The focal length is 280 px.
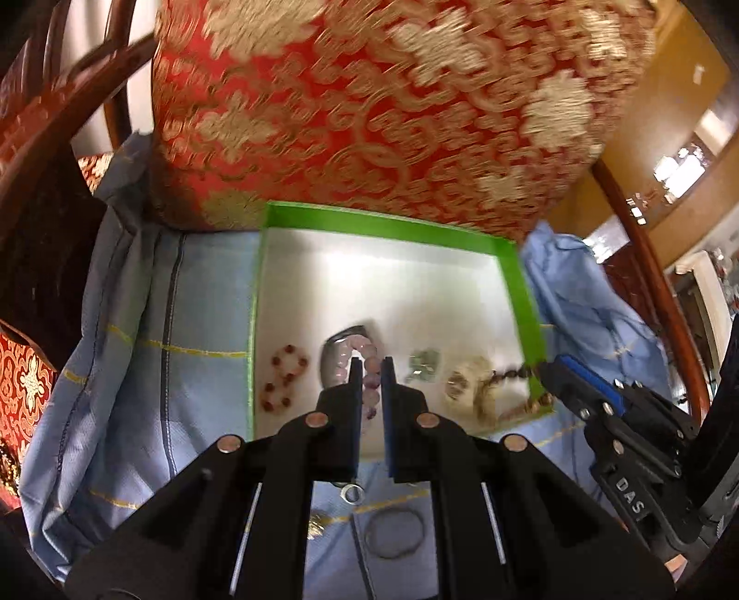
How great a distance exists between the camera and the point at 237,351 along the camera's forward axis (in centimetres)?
23.3

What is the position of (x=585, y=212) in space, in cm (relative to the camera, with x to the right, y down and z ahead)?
(50.9, -19.0, 50.5)

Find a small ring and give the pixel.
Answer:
(351, 494)

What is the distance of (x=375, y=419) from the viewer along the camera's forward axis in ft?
0.718

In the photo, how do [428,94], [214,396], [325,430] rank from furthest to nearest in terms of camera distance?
[214,396] > [428,94] > [325,430]

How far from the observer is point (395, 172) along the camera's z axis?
0.210m

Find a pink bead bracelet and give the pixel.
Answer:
(370, 369)

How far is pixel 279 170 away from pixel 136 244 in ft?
0.505

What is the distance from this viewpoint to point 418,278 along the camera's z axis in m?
0.326

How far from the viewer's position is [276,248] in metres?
0.279

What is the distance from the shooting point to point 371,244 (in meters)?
0.295

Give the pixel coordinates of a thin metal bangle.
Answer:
[395, 533]

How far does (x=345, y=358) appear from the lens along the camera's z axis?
246 millimetres

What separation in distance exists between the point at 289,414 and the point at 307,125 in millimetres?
228

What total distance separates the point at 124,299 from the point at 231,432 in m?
0.143

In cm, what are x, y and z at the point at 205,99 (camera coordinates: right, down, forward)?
(-11.1, -13.2, 13.5)

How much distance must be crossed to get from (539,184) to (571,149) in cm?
5.1

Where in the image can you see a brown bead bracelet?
(508,374)

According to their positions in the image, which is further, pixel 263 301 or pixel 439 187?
pixel 263 301

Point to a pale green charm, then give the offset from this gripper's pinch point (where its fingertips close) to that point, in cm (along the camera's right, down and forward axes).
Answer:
(423,367), offset (5.6, 4.2, 15.1)

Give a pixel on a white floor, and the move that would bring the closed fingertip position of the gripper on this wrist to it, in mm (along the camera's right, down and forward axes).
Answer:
[468,296], offset (124, -31, 206)

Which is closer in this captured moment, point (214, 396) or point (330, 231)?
point (214, 396)

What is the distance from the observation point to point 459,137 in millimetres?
181
